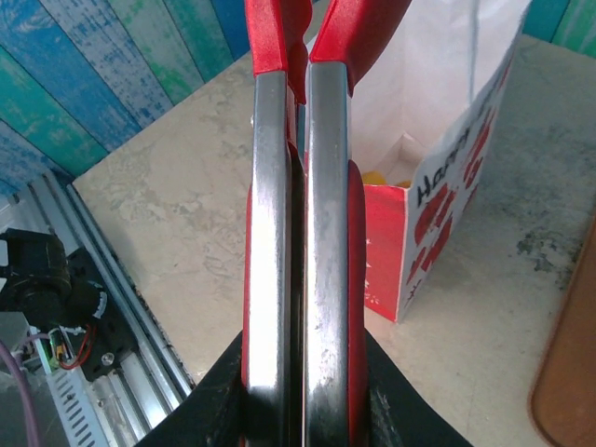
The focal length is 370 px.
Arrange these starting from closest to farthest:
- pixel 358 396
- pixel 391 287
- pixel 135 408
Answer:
1. pixel 358 396
2. pixel 391 287
3. pixel 135 408

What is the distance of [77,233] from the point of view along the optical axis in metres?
0.578

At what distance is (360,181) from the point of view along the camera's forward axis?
0.075 m

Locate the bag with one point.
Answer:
(448, 214)

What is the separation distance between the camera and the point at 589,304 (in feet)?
1.218

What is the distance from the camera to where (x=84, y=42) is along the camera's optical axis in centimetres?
57.7

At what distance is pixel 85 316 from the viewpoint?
46.3 cm

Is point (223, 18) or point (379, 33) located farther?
point (223, 18)

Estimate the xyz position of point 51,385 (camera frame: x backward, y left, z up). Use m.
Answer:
(-0.460, 0.314, -0.209)

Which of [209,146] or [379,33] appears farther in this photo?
[209,146]

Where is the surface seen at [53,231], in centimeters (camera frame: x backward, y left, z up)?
(-59.3, 40.1, -1.6)

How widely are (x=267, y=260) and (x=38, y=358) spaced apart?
1.842 feet

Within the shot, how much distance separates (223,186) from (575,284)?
18.16 inches

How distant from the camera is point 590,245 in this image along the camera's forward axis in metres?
0.399

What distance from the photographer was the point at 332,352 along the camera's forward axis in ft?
0.220

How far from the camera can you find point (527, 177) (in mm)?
459

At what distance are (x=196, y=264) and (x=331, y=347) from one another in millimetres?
458
